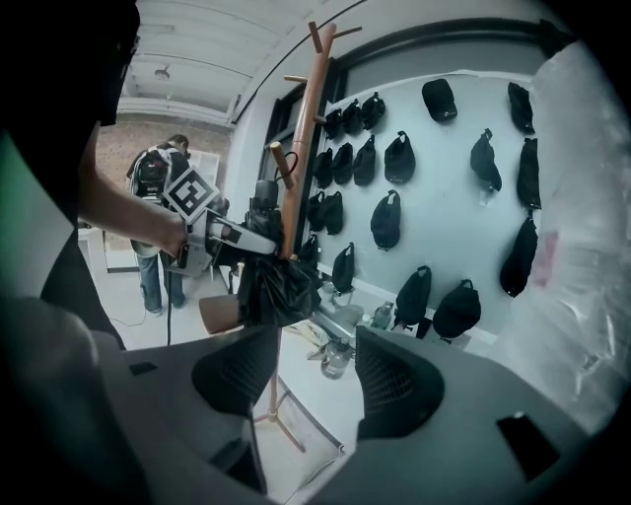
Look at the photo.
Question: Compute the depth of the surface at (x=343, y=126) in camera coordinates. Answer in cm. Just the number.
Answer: 77.2

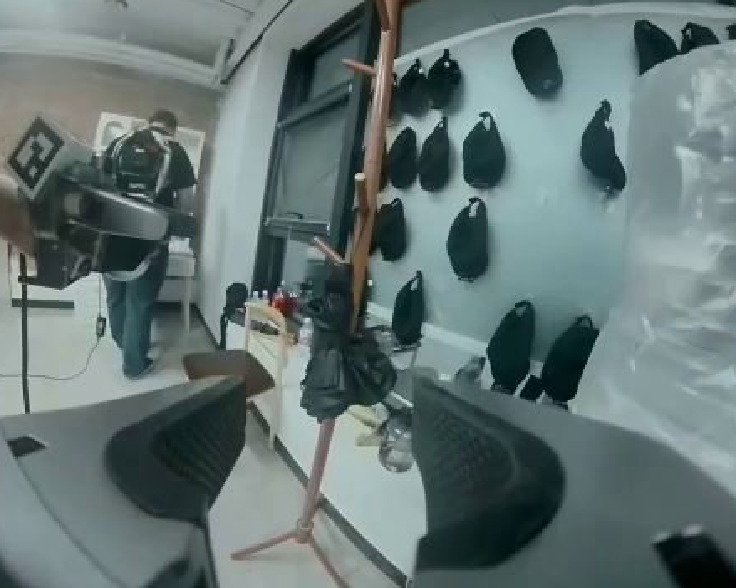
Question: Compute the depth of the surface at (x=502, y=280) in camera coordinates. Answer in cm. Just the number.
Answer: 80.3

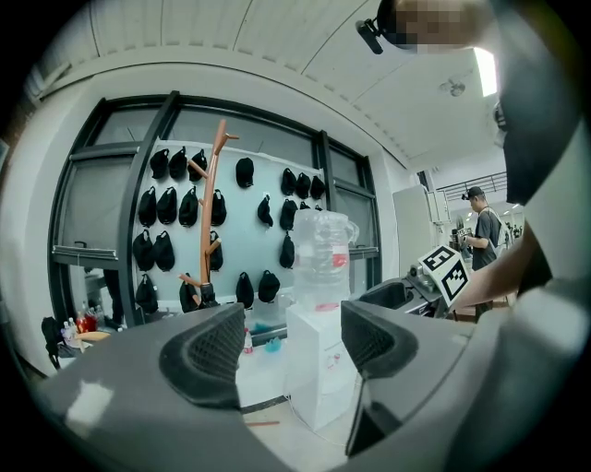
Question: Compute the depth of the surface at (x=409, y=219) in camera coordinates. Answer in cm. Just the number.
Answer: 148.7

